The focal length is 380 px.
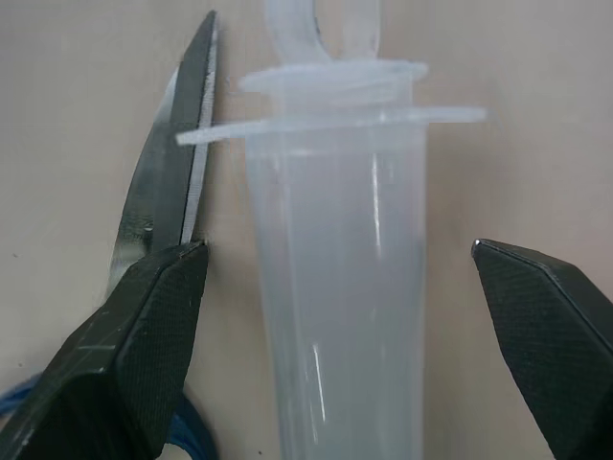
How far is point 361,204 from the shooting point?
0.081 m

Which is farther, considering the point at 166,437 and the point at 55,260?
the point at 55,260

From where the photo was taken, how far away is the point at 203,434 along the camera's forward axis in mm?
103

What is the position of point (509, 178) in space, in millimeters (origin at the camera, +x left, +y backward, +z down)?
(-52, -97, -14)

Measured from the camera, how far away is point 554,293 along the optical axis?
6.7cm

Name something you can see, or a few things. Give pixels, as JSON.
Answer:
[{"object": "syringe", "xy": [336, 278]}]

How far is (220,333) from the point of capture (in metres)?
0.100

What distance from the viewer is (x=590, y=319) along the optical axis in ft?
0.200

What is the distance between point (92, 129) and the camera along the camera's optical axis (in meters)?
0.098

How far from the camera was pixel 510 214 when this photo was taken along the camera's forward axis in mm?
98

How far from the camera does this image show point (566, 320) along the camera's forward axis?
2.51 inches

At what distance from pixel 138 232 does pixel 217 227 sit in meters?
0.021

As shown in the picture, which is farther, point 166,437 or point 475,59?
point 475,59

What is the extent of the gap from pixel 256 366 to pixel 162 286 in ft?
0.142

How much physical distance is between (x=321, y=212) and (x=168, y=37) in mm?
61

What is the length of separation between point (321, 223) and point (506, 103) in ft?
0.193

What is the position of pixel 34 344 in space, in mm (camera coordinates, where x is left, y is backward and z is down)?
(78, -107, 32)
